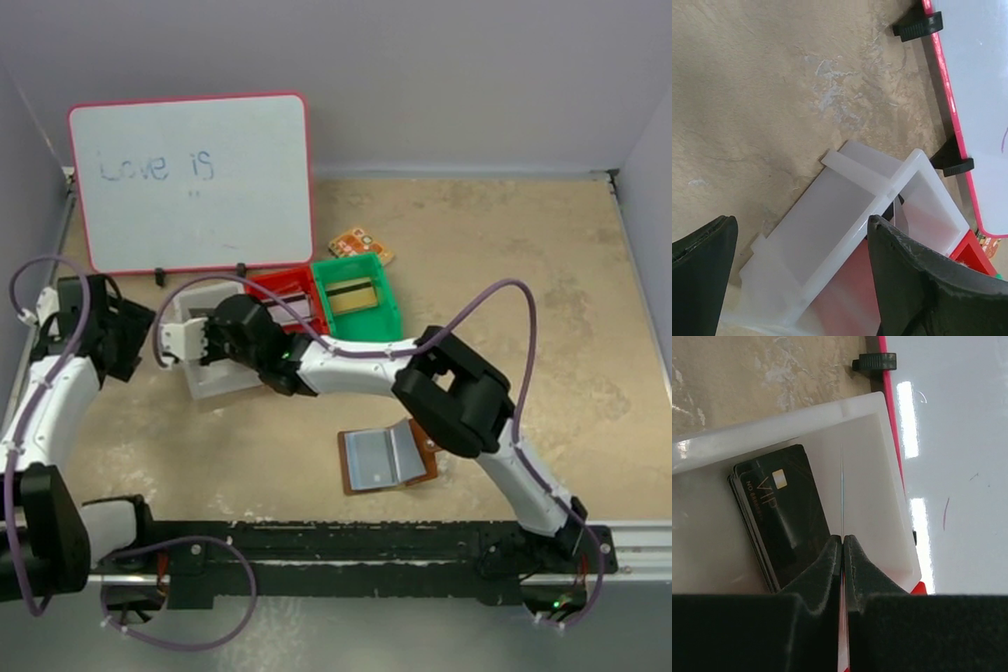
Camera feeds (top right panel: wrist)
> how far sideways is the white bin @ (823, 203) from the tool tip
Relative to the jaws, the side-to-side position of the white bin @ (823, 203) is 1.3 centimeters to the right.
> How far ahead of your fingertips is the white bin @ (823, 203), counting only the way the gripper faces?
Ignoring sideways offset, the white bin @ (823, 203) is ahead of the fingertips along the approach axis by 5.4 centimeters.
